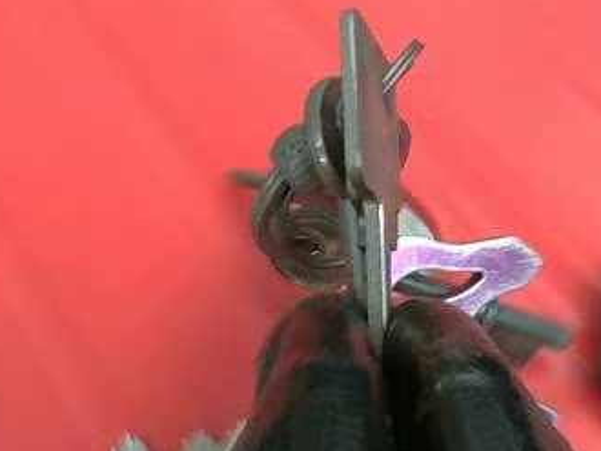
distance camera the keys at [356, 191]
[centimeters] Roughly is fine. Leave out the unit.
10
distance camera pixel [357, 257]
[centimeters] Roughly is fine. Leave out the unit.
10
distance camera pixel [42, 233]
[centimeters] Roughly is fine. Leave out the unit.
18
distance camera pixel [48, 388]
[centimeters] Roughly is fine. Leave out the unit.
16
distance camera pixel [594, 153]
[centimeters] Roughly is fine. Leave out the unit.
17
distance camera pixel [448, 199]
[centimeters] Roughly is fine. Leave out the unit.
17
